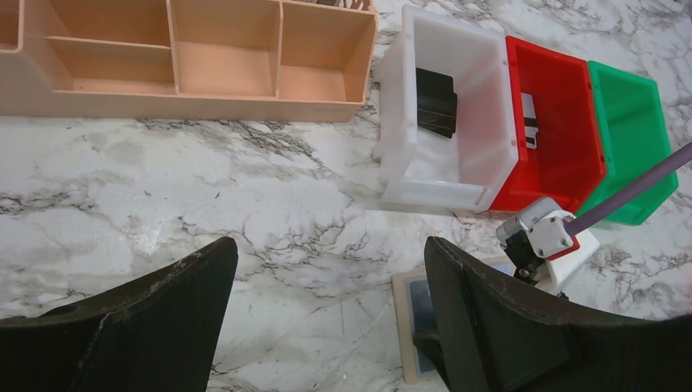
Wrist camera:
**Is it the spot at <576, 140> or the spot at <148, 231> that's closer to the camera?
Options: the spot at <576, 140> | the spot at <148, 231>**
the spot at <148, 231>

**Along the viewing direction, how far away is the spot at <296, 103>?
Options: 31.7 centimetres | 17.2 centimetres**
31.7 centimetres

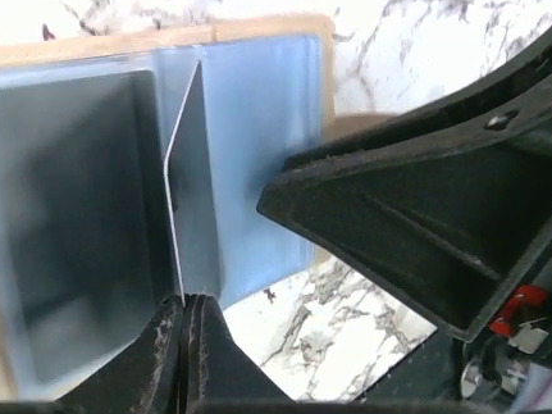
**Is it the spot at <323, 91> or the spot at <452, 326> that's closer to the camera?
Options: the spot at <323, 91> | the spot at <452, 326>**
the spot at <452, 326>

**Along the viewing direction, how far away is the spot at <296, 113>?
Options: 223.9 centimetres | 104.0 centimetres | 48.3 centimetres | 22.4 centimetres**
22.4 centimetres

